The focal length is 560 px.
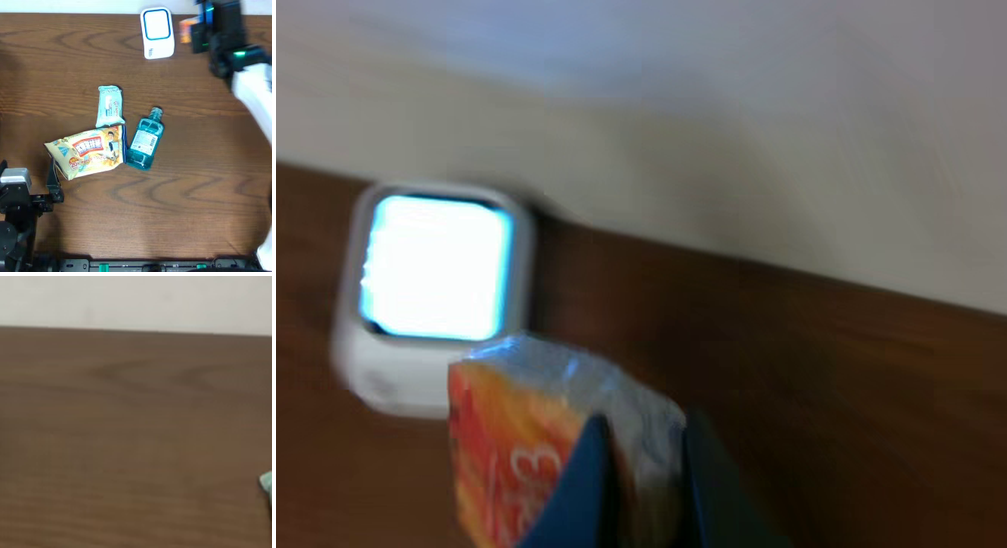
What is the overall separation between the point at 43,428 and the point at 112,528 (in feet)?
0.433

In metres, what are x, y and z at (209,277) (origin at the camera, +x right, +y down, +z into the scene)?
(0.078, -0.147, 0.614)

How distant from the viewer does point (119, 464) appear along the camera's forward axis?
46.0 centimetres

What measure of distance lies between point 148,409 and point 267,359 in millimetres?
164

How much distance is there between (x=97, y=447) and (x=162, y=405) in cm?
8.8

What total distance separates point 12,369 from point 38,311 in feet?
0.335

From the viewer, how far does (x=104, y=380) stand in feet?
1.846

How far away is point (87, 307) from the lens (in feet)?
2.090

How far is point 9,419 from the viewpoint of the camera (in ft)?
1.643

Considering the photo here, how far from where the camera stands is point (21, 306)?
637 millimetres

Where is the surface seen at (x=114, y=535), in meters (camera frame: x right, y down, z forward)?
(-0.016, 0.087, 0.396)

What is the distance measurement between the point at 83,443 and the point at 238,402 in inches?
6.31

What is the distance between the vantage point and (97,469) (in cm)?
45.2

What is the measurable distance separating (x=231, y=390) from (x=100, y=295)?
0.613 feet

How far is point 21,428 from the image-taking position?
492 mm

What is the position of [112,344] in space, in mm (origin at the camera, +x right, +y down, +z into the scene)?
(-27, -76, 624)

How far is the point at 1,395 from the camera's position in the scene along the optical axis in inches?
20.92

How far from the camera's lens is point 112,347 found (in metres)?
0.617
